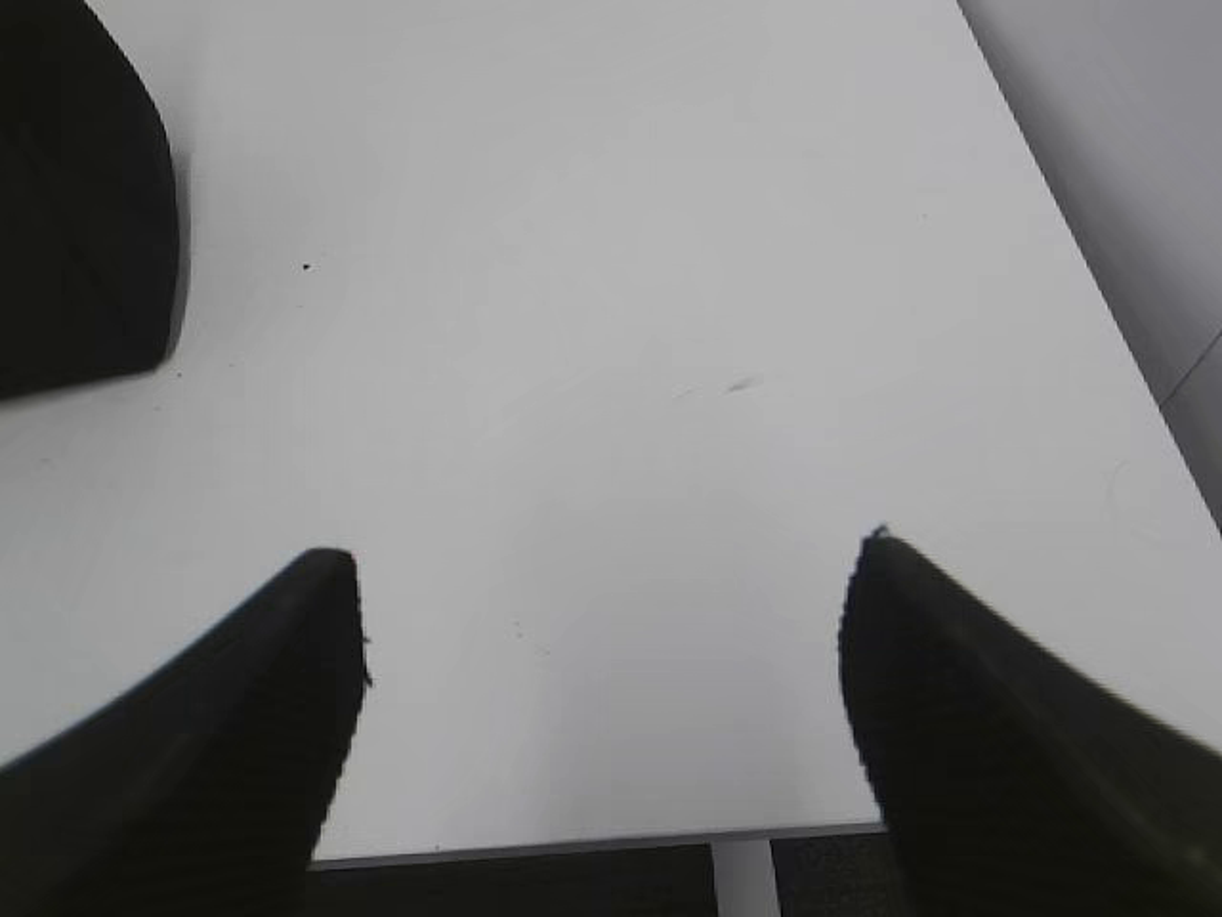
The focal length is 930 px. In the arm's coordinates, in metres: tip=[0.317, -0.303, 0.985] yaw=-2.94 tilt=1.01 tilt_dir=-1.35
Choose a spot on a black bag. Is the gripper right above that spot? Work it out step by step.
Black bag: at (86, 170)
Spot straight below the gripper: (610, 872)
Gap right in the image ≈ -0.193 m
Gap up in the image ≈ 0.232 m
Image right, in the arm's axes = (cos(yaw), sin(yaw)) = (cos(-2.94), sin(-2.94)) = (-0.980, -0.200)
Image up, in the arm's axes = (-sin(yaw), cos(yaw)) = (0.200, -0.980)
Move = gap right · image right + gap up · image up = -0.193 · (-0.980, -0.200) + 0.232 · (0.200, -0.980) = (0.236, -0.189) m
New position = tip + move = (0.317, -0.303) + (0.236, -0.189) = (0.553, -0.492) m
Distance to move = √(0.236² + (-0.189)²) = 0.302 m
Lined up (within 0.02 m)? 0.302 ≥ 0.02, so no
